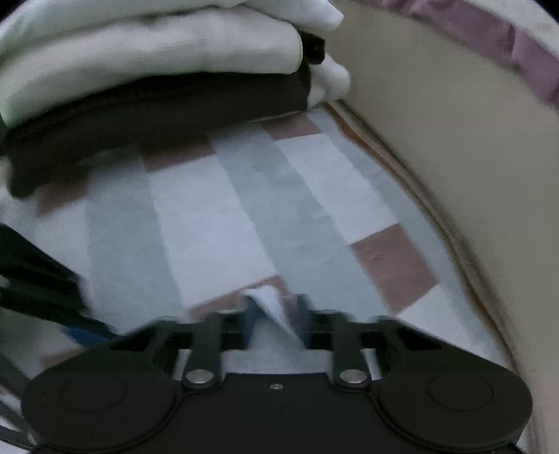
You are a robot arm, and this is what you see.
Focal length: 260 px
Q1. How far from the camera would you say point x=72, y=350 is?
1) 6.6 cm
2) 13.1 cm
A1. 2)

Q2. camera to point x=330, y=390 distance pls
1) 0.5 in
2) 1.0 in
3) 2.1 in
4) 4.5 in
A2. 3)

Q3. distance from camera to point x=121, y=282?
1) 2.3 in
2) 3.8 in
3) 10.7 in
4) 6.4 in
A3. 4)

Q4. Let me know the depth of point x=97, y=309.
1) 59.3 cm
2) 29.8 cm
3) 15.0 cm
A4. 3)

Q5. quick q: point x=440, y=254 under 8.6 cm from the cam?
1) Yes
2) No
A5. 2)

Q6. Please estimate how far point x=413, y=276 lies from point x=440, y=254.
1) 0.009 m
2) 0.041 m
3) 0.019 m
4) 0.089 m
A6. 2)

